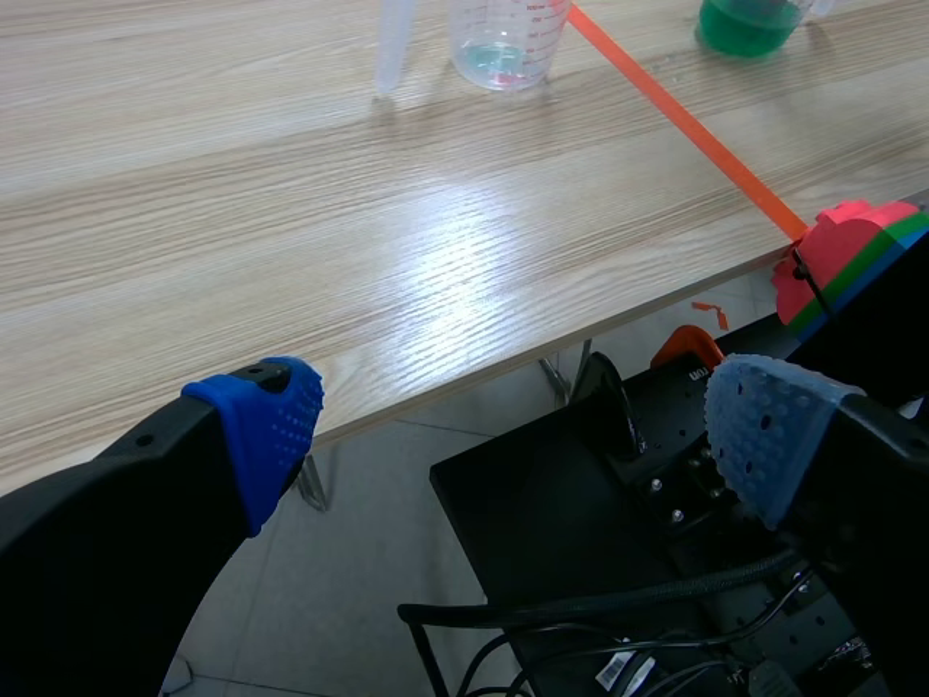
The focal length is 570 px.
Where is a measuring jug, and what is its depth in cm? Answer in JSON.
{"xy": [504, 39], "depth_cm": 37.4}
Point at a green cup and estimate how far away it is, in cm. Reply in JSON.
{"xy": [736, 28], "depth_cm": 44.6}
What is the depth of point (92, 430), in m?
0.250
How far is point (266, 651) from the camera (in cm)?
83.6
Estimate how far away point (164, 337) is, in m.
0.278
